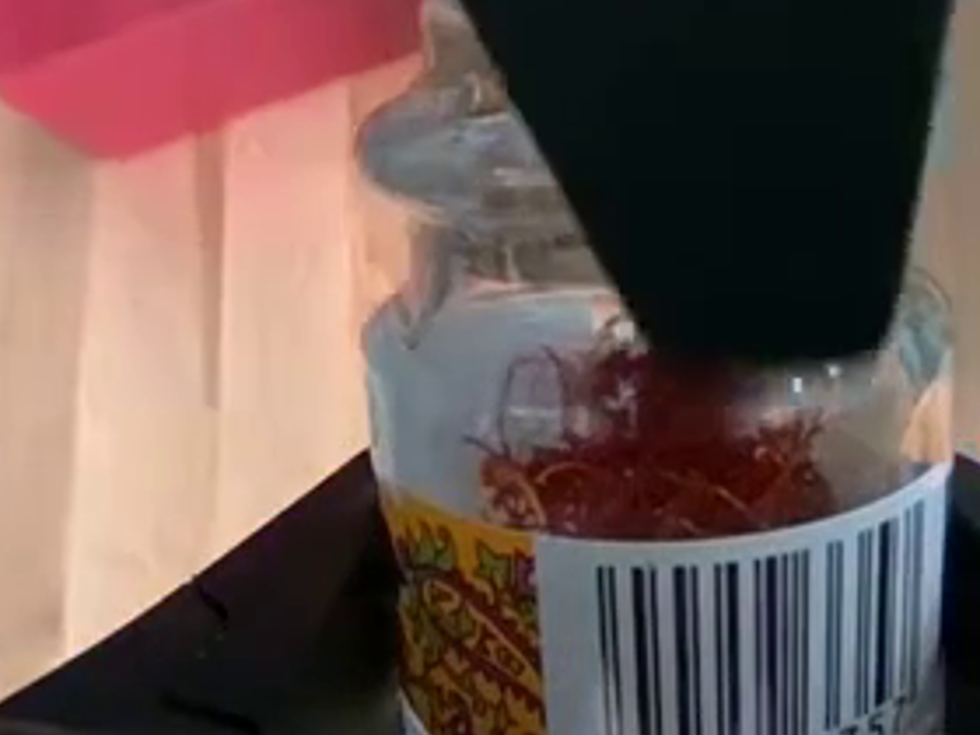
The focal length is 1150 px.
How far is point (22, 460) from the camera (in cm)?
36.0
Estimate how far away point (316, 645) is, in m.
0.067
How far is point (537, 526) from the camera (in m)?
0.068
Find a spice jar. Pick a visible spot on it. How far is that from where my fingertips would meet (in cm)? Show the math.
Where the fingertips would meet: at (667, 495), depth ≈ 10.9 cm
Spice jar: at (670, 519), depth ≈ 6.6 cm
Ahead = object depth - fingertip depth = 6.6 - 10.9 = -4.3 cm
Right of the fingertips ≈ -0.4 cm
Down from the fingertips ≈ -0.6 cm
Total distance = √(ahead² + right² + down²) = √((-4.3)² + (-0.4)² + (-0.6)²) = 4.4 cm
